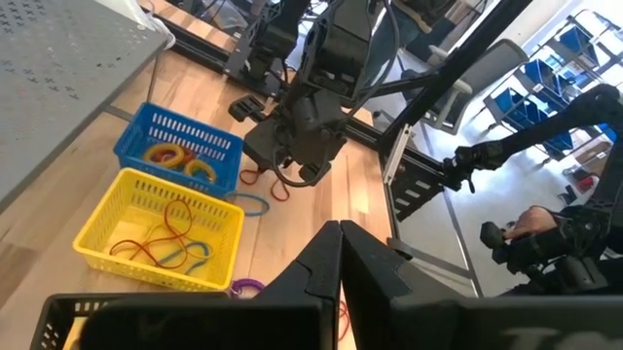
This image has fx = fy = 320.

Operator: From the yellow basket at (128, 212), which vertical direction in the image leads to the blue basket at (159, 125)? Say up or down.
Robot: up
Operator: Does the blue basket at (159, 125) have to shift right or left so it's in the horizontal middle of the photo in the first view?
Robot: right
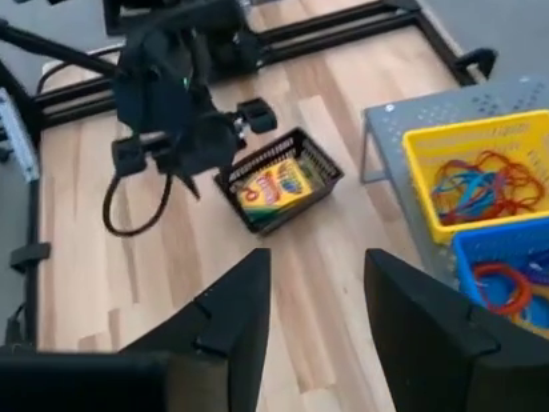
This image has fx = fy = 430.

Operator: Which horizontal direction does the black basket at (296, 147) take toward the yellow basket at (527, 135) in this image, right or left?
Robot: right
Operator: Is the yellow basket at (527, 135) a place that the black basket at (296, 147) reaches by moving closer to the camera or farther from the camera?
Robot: closer
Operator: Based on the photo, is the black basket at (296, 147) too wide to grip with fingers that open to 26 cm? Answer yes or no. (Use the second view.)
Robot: No.
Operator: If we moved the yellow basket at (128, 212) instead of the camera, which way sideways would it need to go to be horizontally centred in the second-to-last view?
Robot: right
